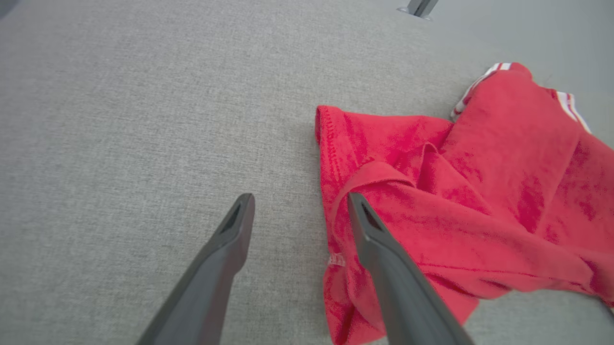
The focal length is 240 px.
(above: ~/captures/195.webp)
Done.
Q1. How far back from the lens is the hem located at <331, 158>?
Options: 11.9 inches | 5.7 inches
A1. 5.7 inches

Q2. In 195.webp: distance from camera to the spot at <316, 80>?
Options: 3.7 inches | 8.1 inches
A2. 8.1 inches

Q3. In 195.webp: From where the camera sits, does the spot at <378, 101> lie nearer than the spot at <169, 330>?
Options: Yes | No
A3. No

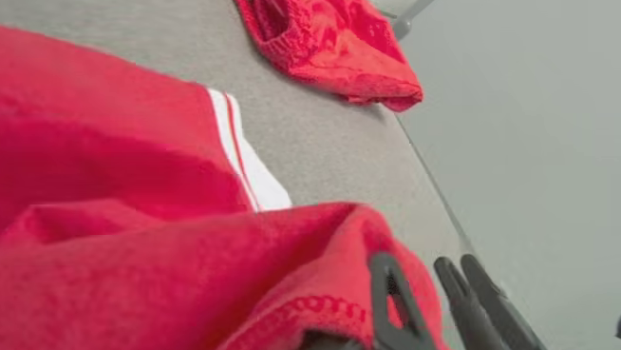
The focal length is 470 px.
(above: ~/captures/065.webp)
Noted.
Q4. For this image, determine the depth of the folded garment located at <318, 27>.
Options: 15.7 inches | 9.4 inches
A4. 15.7 inches

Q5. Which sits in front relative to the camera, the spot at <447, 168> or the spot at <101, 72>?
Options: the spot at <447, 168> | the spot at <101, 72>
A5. the spot at <101, 72>

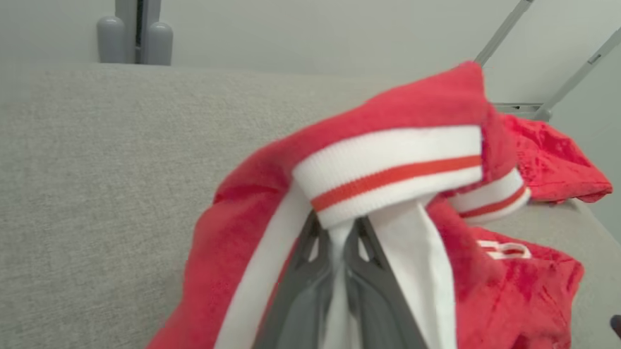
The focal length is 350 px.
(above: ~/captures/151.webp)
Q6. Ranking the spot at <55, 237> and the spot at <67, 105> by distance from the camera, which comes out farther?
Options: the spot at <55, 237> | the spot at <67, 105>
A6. the spot at <67, 105>

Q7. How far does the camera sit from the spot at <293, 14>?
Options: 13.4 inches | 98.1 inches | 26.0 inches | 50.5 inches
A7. 26.0 inches

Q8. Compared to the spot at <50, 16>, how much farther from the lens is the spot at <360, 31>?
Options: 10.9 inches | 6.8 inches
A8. 10.9 inches

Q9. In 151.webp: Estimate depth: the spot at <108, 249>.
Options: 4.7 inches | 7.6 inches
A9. 7.6 inches

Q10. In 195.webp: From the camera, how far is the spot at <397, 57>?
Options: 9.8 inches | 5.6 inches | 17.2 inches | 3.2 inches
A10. 9.8 inches

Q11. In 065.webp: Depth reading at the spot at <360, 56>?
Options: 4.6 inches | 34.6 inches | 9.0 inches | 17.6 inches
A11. 17.6 inches

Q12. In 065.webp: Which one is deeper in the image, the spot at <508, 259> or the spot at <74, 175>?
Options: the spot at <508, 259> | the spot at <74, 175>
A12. the spot at <508, 259>

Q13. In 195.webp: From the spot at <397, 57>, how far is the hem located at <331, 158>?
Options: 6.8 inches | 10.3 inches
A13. 6.8 inches

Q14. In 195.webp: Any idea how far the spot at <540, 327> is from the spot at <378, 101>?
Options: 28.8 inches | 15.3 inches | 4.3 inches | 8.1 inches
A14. 8.1 inches

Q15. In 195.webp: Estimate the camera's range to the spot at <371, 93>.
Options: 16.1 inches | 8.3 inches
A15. 8.3 inches

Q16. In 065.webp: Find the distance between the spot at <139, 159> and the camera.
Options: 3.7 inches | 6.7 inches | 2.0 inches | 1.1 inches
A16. 6.7 inches

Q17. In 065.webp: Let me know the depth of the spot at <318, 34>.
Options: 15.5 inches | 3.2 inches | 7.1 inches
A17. 15.5 inches

